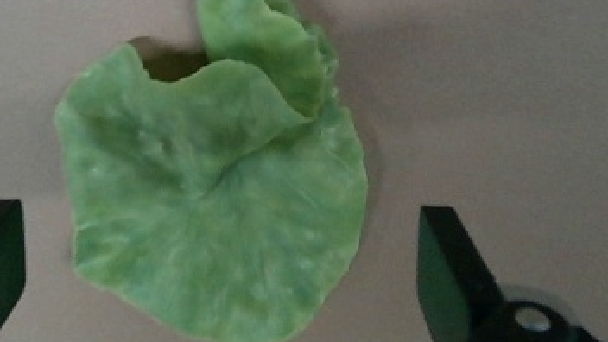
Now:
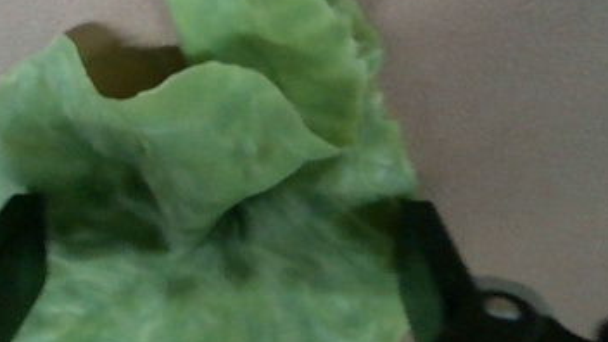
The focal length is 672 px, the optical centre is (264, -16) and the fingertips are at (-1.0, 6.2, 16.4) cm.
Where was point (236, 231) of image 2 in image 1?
[238, 180]
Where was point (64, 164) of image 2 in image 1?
[120, 131]
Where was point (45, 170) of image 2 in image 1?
[107, 135]
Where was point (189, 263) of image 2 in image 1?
[204, 202]
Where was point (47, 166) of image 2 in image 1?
[108, 133]
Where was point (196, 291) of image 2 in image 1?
[208, 225]
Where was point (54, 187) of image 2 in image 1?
[115, 146]
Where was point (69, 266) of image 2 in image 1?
[117, 207]
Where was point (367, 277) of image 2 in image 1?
[326, 214]
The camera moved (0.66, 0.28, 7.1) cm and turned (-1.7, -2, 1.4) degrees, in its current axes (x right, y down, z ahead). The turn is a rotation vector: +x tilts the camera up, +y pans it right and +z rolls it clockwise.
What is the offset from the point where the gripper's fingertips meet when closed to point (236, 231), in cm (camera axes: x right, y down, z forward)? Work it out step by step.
Same point in image 1: (238, 180)
Lens distortion: small
Without the rotation = (238, 180) rotated by (1.7, 2, -1.4) degrees = (266, 159)
Disparity in y = 159 - 231 = -72 px
Pixels from centre = 159 - (-16) = 175 px
Depth = (focal length * move down - pixels from centre * move ahead) / disparity = (672 * 0.28 - 175 * 7.1) / (-72) = (188.16 - 1242.5) / (-72) = -1054.34 / (-72) = 14.6 cm
Right of the camera = (x - centre x) * depth / focal length = (236 - 264) * 14.6 / 672 = -0.6 cm
Down from the camera = (y - centre y) * depth / focal length = (231 - (-16)) * 14.6 / 672 = 5.4 cm
From the fingertips = (right, down, depth) - fingertips = (-0.6, 5.4, 14.6) - (-1.0, 6.2, 16.4) = (0.4, -0.8, -1.8) cm
Between the fingers? yes
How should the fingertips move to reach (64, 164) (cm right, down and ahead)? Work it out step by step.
Same point in image 1: (120, 131)
Lens distortion: small
Without the rotation = (120, 131) rotated by (1.7, 2, -1.4) degrees = (148, 112)
Disparity in x = 148 - 64 = 84 px
Pixels from centre = 148 - 264 = -116 px
Depth = (focal length * move right - pixels from centre * move ahead) / disparity = (672 * 0.66 - (-116) * 7.1) / 84 = (443.52 - (-823.6)) / 84 = 1267.12 / 84 = 15.1 cm
Right of the camera = (x - centre x) * depth / focal length = (64 - 264) * 15.1 / 672 = -4.5 cm
Down from the camera = (y - centre y) * depth / focal length = (164 - (-16)) * 15.1 / 672 = 4.0 cm
From the fingertips = (right, down, depth) - fingertips = (-4.5, 4.0, 15.1) - (-1.0, 6.2, 16.4) = (-3.5, -2.2, -1.3) cm
Between the fingers? no
